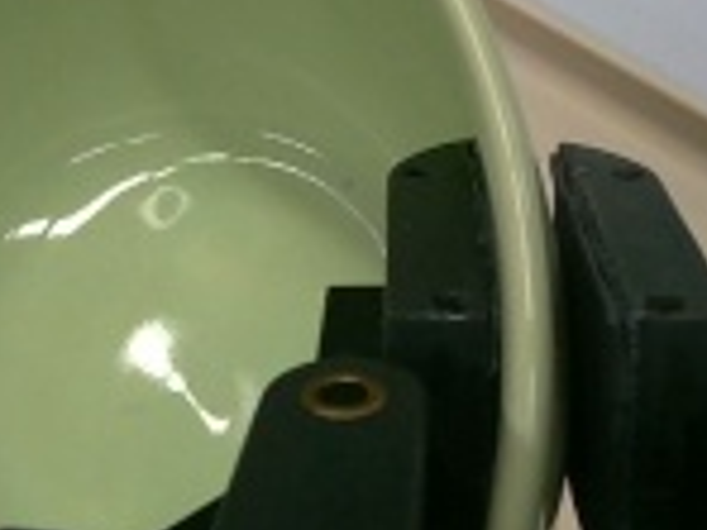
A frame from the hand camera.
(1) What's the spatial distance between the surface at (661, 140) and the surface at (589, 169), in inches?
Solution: 5.3 inches
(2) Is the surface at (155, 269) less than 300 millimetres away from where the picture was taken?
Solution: yep
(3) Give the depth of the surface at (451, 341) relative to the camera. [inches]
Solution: 3.0 inches
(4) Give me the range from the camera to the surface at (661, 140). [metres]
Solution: 0.220 metres
